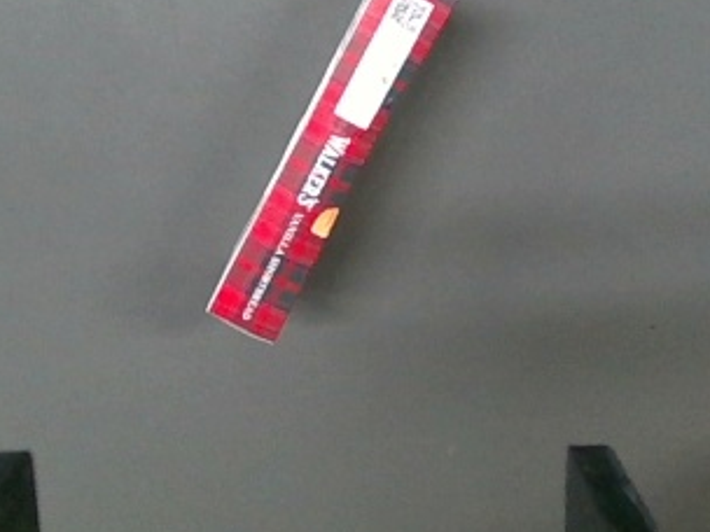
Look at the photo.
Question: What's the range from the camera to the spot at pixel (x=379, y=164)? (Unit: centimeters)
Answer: 55.4cm

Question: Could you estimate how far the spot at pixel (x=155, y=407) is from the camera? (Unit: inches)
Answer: 23.3in

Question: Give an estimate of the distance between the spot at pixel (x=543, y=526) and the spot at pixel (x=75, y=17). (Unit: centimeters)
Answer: 44.4cm

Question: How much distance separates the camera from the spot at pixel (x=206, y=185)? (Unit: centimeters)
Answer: 55.7cm

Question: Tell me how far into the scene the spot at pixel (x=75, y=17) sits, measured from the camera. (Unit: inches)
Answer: 20.8in

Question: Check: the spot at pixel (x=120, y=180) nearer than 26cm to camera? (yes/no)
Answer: no

